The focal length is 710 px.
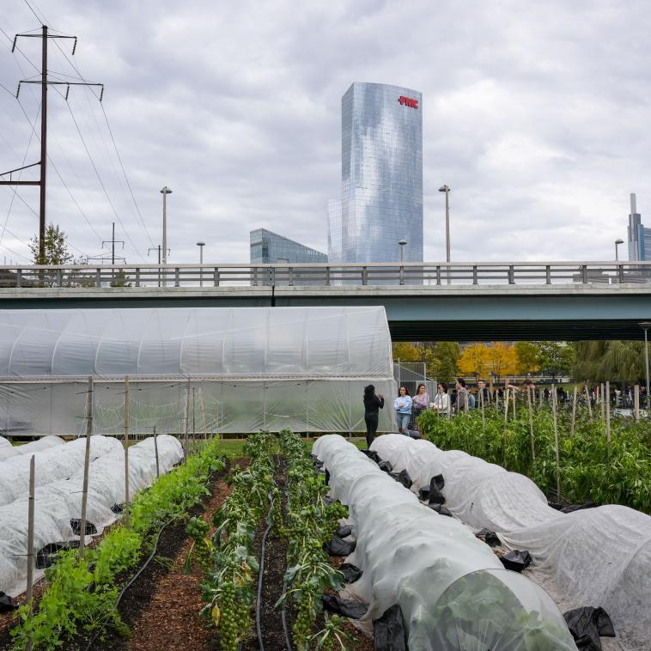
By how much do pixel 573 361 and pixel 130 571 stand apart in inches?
1861

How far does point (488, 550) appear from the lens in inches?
229

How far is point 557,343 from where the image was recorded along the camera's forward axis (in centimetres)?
7012

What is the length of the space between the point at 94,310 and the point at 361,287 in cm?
968

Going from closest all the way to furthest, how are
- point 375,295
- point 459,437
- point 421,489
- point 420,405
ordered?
point 421,489 → point 459,437 → point 420,405 → point 375,295

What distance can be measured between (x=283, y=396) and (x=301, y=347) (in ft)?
5.30

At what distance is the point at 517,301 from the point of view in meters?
27.6

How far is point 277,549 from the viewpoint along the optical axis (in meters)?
8.87

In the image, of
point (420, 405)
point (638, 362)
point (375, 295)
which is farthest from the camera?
point (638, 362)

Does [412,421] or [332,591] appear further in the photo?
[412,421]

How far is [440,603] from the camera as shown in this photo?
5090mm

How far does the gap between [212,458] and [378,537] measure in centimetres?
729

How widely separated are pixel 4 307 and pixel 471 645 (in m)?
27.1

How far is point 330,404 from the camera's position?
840 inches

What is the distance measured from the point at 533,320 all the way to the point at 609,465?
19.3 metres

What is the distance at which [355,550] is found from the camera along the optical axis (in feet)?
25.9

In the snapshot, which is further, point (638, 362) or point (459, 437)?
point (638, 362)

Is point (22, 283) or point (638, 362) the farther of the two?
point (638, 362)

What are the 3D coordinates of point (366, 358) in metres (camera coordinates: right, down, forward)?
(1.24, 1.00, 21.56)

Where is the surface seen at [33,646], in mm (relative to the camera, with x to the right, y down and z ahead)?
(-2174, 2392, 5297)

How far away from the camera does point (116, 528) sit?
791cm

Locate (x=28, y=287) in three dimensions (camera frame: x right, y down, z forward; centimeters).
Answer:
(-1206, -155, 2888)

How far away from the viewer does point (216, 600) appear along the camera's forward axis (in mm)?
5688
